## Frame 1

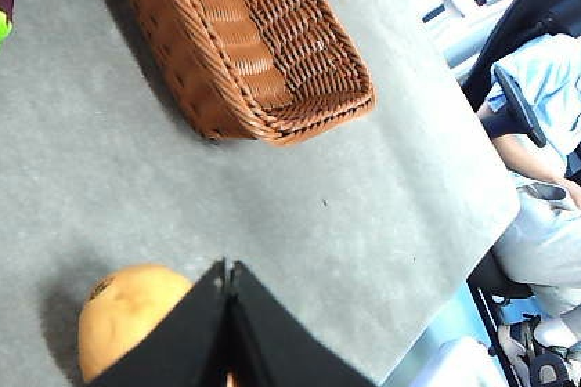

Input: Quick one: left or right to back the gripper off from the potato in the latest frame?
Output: right
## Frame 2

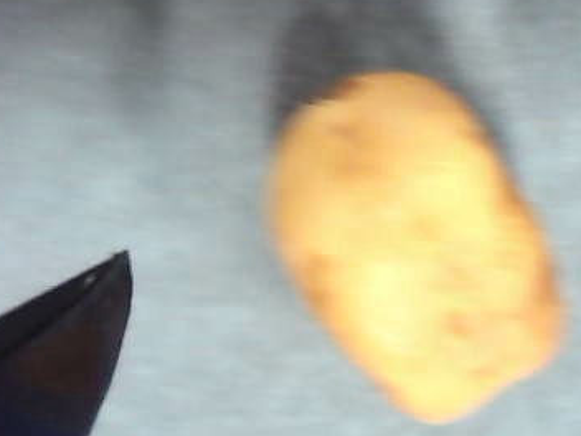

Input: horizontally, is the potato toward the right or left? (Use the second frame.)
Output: right
